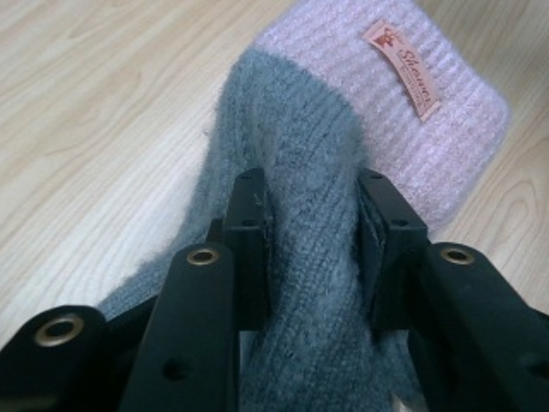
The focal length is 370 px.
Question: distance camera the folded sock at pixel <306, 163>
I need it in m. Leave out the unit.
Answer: 0.097

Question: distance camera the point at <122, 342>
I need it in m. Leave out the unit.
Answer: 0.068

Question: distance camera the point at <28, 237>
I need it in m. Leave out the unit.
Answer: 0.201

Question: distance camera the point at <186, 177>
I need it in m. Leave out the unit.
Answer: 0.214

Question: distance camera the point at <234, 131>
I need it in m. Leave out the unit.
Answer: 0.121

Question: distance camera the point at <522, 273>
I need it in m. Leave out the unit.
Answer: 0.190

